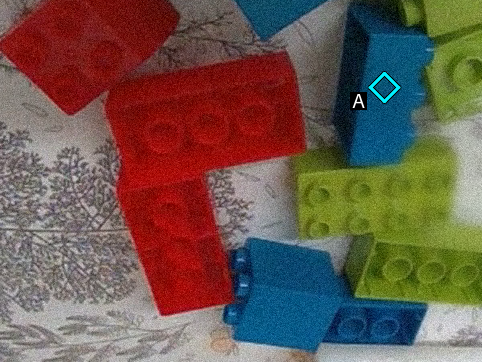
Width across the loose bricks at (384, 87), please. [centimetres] 3.2
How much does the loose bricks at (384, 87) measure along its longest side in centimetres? 5.1
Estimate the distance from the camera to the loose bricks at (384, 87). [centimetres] 20.6
